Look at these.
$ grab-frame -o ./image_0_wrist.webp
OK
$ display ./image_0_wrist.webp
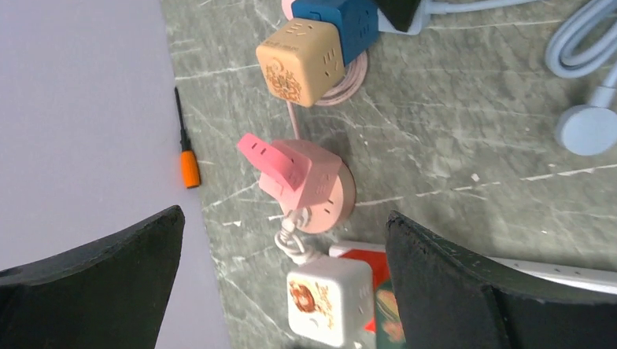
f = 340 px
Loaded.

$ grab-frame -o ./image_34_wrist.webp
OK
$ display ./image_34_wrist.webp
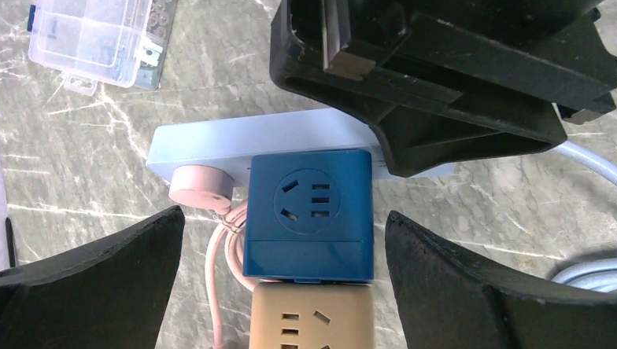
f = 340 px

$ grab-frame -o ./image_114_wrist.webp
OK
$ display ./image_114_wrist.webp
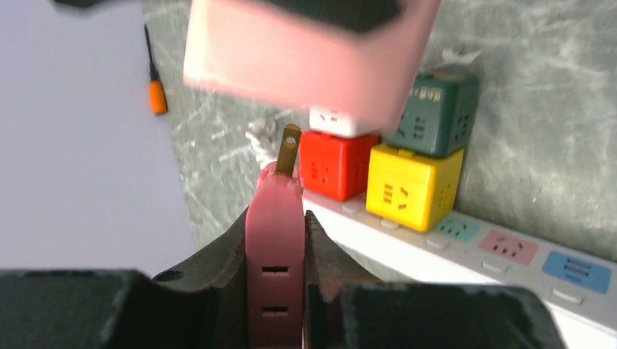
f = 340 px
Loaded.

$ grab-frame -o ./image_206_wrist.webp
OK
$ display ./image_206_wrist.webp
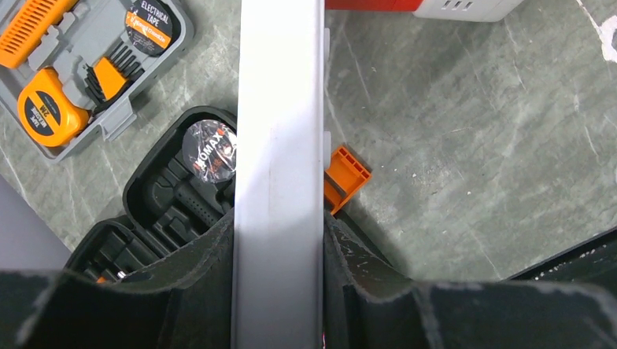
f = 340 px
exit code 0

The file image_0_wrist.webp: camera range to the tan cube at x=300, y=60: 284 mm
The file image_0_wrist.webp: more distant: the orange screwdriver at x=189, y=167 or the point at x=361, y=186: the orange screwdriver at x=189, y=167
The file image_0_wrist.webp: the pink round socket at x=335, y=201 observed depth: 399 mm
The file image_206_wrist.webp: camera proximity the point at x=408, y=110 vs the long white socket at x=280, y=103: the long white socket at x=280, y=103
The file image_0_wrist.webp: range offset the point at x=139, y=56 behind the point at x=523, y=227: 250 mm
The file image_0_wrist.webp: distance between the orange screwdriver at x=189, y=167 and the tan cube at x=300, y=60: 366 mm
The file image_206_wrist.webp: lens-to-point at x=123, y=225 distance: 309 mm
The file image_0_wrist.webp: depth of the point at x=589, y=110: 249 mm
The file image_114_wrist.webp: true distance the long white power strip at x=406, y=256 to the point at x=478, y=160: 106 mm
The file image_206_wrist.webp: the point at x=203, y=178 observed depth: 283 mm
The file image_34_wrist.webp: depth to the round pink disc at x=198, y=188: 184 mm
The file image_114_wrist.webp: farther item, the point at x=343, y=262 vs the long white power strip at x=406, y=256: the long white power strip at x=406, y=256
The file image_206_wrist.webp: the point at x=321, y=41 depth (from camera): 117 mm
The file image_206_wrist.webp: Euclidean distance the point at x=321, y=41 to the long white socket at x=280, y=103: 26 mm
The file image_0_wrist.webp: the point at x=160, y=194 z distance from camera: 550 mm
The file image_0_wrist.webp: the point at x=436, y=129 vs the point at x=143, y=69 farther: the point at x=143, y=69
